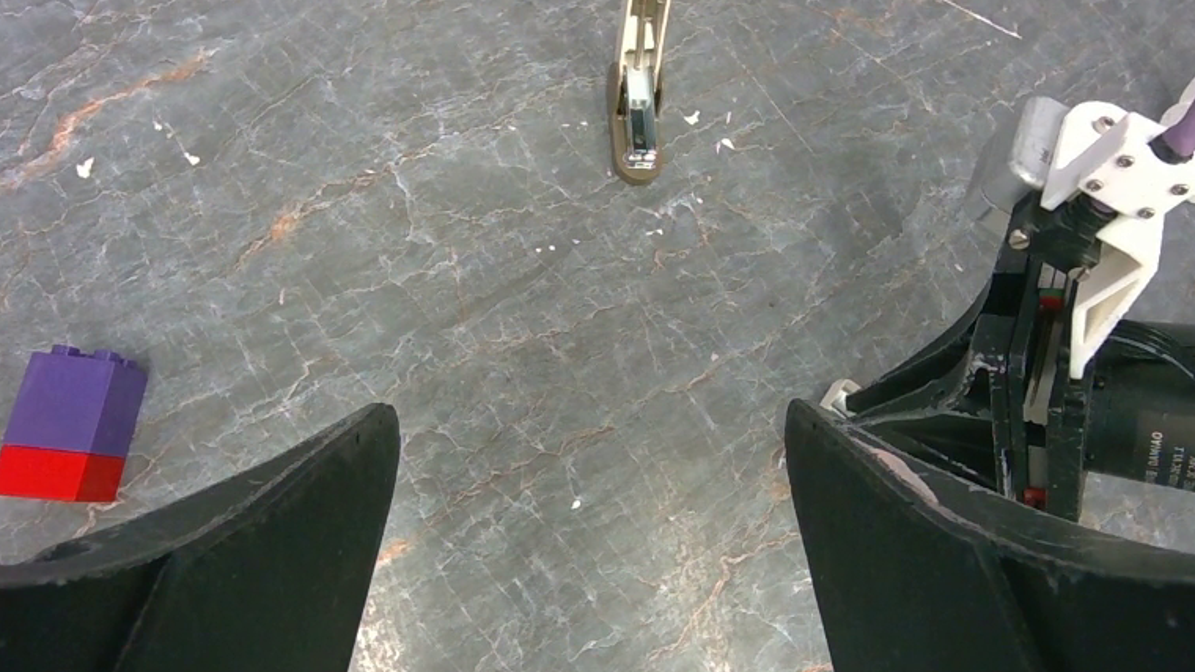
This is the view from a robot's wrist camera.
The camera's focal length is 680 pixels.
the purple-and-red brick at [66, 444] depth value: 26.8 cm.
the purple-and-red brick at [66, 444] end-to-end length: 5.9 cm.
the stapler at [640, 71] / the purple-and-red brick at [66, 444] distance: 31.4 cm.
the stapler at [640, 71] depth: 36.5 cm.
